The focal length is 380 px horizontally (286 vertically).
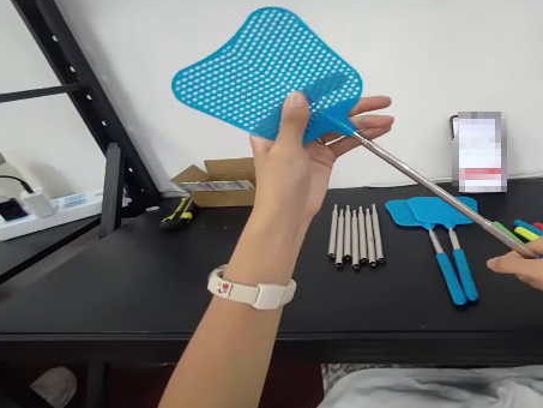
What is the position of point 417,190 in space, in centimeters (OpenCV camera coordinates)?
(24.2, -2.8, 60.5)

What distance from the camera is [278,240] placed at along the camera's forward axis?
0.848ft

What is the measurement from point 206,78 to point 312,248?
33.6 centimetres

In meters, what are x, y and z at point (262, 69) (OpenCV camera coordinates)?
(-0.006, -0.116, 0.251)

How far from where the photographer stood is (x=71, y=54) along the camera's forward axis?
68.6 cm

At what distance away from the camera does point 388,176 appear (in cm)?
61.1

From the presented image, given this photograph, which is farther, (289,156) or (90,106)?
(90,106)

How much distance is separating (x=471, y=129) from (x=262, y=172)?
42.7cm

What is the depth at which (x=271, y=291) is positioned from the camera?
0.254 metres

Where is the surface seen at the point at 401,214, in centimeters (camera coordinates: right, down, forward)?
(18.8, 2.2, 54.0)

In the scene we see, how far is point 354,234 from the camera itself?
0.523m

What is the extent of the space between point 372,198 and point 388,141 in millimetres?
132

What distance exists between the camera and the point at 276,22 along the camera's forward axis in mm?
244

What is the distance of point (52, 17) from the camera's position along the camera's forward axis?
2.137ft

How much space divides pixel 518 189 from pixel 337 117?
1.550ft

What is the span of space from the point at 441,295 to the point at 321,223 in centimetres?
24.9

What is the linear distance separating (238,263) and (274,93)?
0.485ft

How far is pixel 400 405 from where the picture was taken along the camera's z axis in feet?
1.416

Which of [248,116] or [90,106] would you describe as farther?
[90,106]

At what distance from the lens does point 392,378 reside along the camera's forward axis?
0.481 m
